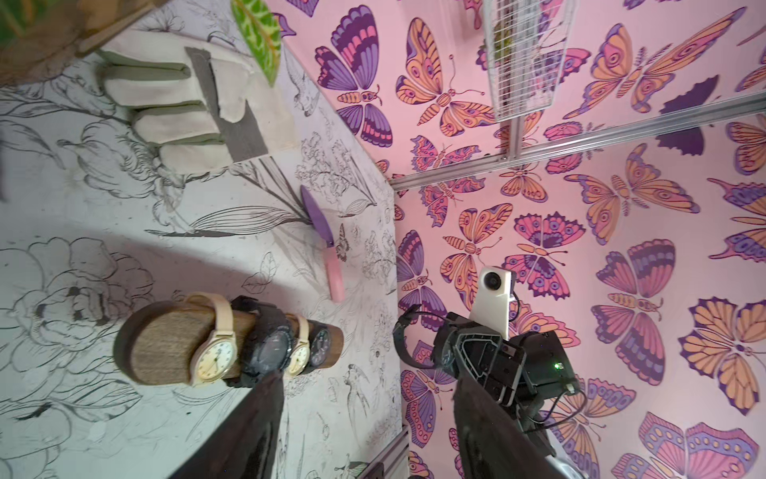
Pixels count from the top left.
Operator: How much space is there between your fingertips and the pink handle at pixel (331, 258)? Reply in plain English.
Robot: Distance from the fingertips to the pink handle at pixel (331, 258): 40.5 cm.
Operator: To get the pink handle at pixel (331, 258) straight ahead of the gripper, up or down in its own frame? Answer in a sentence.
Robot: To aim directly at the pink handle at pixel (331, 258), the end effector must shift, in its own frame, down.
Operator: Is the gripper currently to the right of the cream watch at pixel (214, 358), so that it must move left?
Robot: yes
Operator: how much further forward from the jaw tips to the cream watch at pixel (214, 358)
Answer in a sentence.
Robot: The cream watch at pixel (214, 358) lies ahead of the gripper tips, along the gripper axis, by 7.7 cm.
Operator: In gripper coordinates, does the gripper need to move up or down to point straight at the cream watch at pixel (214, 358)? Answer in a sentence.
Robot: To aim directly at the cream watch at pixel (214, 358), the end effector must shift, in its own frame, down.
